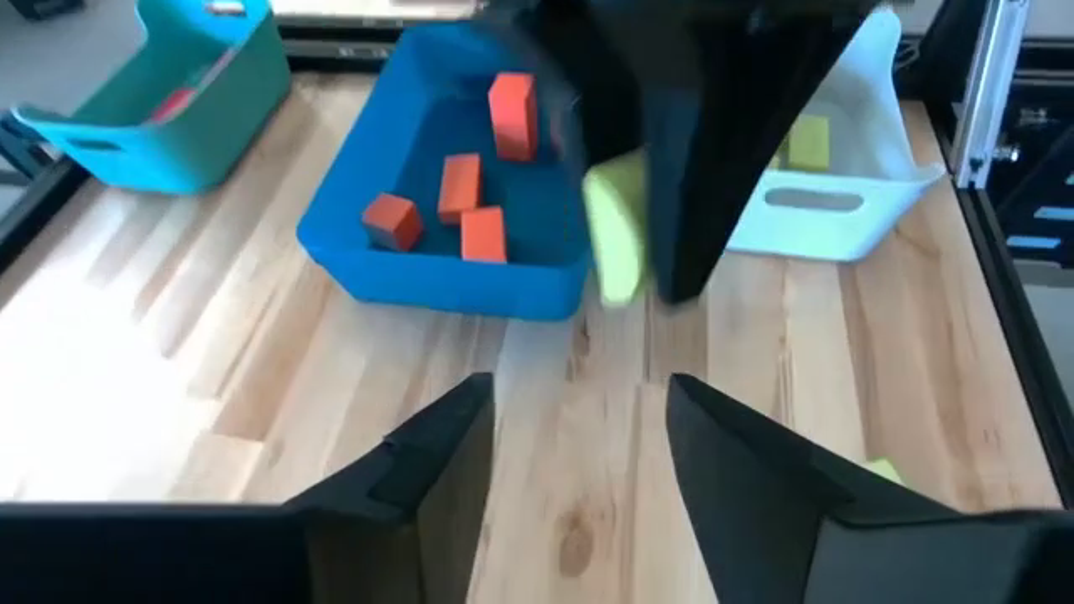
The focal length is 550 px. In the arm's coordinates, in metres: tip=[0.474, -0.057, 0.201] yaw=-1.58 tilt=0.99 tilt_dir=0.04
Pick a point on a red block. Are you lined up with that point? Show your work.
Red block: pixel (390, 217)
Where the gripper would land if it went straight down: (594, 589)
Error right in the image: about -0.132 m
Error up in the image: about 0.236 m
Image right, in the arm's axes = (cos(yaw), sin(yaw)) = (cos(-1.58), sin(-1.58)) = (-0.009, -1.000)
Image up, in the arm's axes = (-sin(yaw), cos(yaw)) = (1.000, -0.009)
Move = error right * image right + error up * image up = -0.132 * (-0.009, -1.000) + 0.236 * (1.000, -0.009) = (0.237, 0.130) m
New position = tip + move = (0.474, -0.057) + (0.237, 0.130) = (0.711, 0.073) m
Length of the move = sqrt(0.237^2 + 0.130^2) = 0.270 m
Lined up (within 0.02 m)? 0.270 >= 0.02, so no
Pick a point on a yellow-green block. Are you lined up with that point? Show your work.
Yellow-green block: pixel (811, 131)
Where the gripper would land if it went straight down: (594, 589)
Error right in the image: about 0.197 m
Error up in the image: about 0.330 m
Image right, in the arm's axes = (cos(yaw), sin(yaw)) = (cos(-1.58), sin(-1.58)) = (-0.009, -1.000)
Image up, in the arm's axes = (-sin(yaw), cos(yaw)) = (1.000, -0.009)
Move = error right * image right + error up * image up = 0.197 * (-0.009, -1.000) + 0.330 * (1.000, -0.009) = (0.328, -0.200) m
New position = tip + move = (0.474, -0.057) + (0.328, -0.200) = (0.802, -0.257) m
Length of the move = sqrt(0.328^2 + (-0.200)^2) = 0.384 m
Lined up (within 0.02 m)? 0.384 >= 0.02, so no
